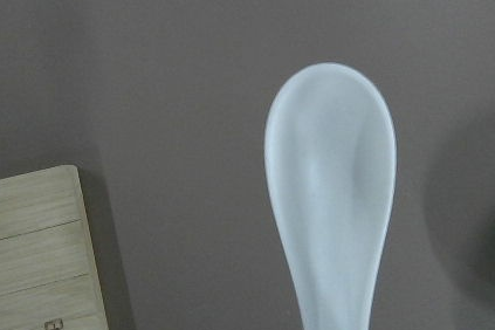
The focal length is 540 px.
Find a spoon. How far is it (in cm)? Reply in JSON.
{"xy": [328, 132], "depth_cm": 17.2}
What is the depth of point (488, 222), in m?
0.351
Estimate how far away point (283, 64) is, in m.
0.355
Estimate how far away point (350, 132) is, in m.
0.175
